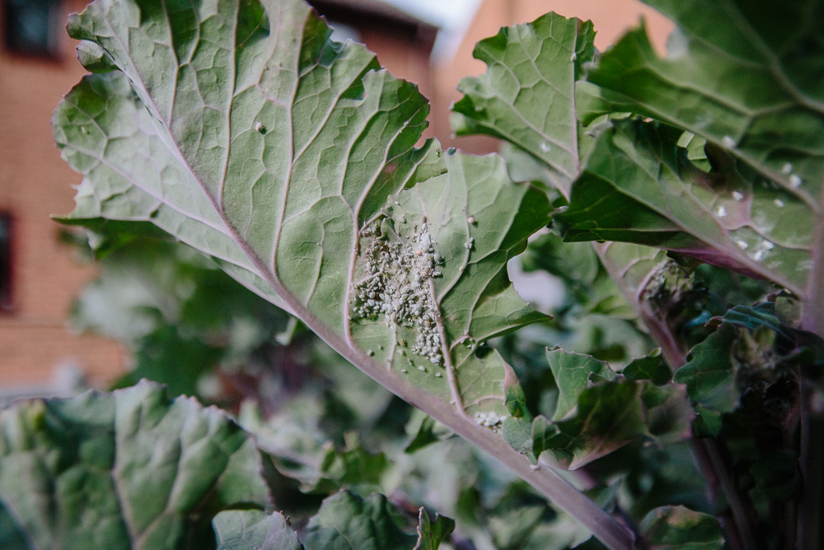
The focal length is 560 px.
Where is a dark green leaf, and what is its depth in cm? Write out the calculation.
Position in the image: (688, 206)
Opposite edges: (584, 171), (809, 248)
Apparent span = √((809 - 584)² + (248 - 171)²) = 238 px
Physical span ≈ 8.5 cm
Distance from the camera = focal length · physical span / apparent span = 560 · 8.5 / 238 = 20.0 cm
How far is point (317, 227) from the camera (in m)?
0.241
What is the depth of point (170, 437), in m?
0.234
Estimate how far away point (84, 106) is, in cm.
26.0
